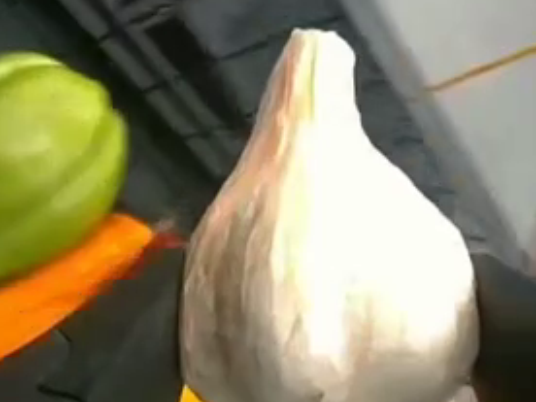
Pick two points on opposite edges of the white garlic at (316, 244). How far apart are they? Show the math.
True size: about 4.4 cm
Opposite edges: (218, 196), (476, 322)
Apparent size = sqrt((476 - 218)^2 + (322 - 196)^2) = 287 px
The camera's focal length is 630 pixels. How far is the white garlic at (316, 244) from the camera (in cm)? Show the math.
Distance = focal length * true size / apparent size = 630 * 4.4 / 287 = 9.7 cm
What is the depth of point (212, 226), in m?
0.10
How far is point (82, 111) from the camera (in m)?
0.21
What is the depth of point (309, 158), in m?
0.10
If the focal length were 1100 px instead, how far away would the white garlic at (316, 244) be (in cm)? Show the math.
Distance = focal length * true size / apparent size = 1100 * 4.4 / 287 = 16.9 cm
